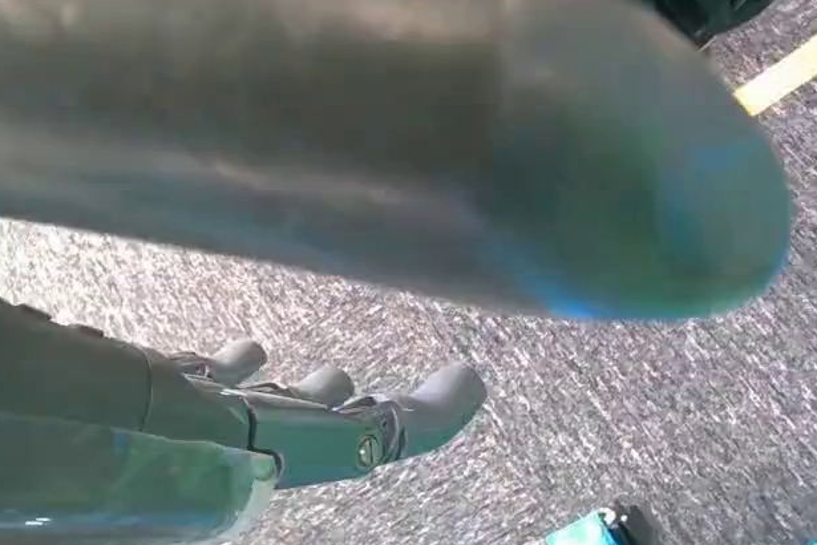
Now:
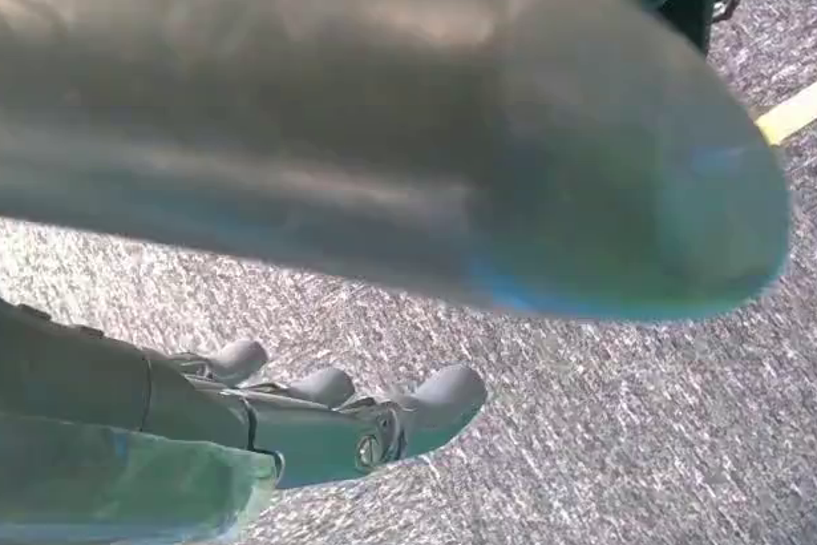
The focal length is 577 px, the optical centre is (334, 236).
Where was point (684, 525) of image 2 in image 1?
[763, 459]
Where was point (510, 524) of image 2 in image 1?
[579, 466]
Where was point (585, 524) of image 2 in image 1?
[657, 463]
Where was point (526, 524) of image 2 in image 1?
[595, 466]
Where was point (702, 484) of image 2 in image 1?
[780, 416]
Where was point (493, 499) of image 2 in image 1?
[560, 443]
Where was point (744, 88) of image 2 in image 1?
out of view
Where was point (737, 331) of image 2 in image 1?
[810, 256]
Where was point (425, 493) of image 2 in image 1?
[489, 442]
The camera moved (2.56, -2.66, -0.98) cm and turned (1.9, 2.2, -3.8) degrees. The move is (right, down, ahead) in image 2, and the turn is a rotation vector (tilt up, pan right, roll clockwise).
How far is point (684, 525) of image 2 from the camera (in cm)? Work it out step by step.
Same point in image 1: (763, 459)
Lens distortion: small
With the camera's turn undone = (763, 459) rotated by (-1.9, -2.2, 3.8) degrees = (719, 502)
Parallax in x = 719 − 684 = 35 px
Pixels from centre = 719 − 334 = 385 px
Depth = (focal length × move right − pixels from centre × move ahead) / parallax = (577 × 2.56 − 385 × (-0.98)) / 35 = (1477.12 − (-377.3)) / 35 = 1854.42 / 35 = 53.0 cm
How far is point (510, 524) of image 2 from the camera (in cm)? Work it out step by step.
Same point in image 1: (579, 466)
Lens distortion: small
With the camera's turn undone = (579, 466) rotated by (-1.9, -2.2, 3.8) degrees = (540, 500)
Parallax in x = 540 − 510 = 30 px
Pixels from centre = 540 − 334 = 206 px
Depth = (focal length × move right − pixels from centre × move ahead) / parallax = (577 × 2.56 − 206 × (-0.98)) / 30 = (1477.12 − (-201.88)) / 30 = 1679 / 30 = 56.0 cm
